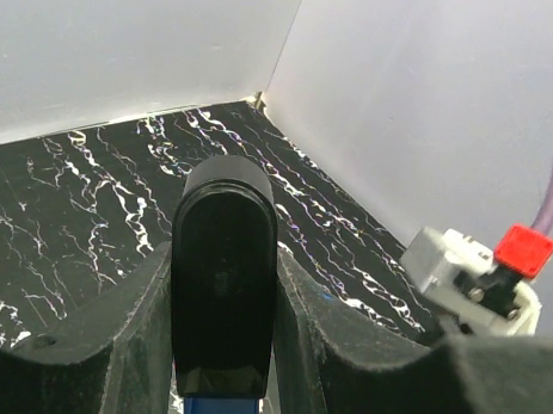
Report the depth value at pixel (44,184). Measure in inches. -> 24.7 inches
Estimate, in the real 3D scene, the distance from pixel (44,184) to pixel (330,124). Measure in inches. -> 20.6 inches
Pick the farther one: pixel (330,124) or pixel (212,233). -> Pixel (330,124)
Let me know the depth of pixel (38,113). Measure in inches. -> 27.0 inches
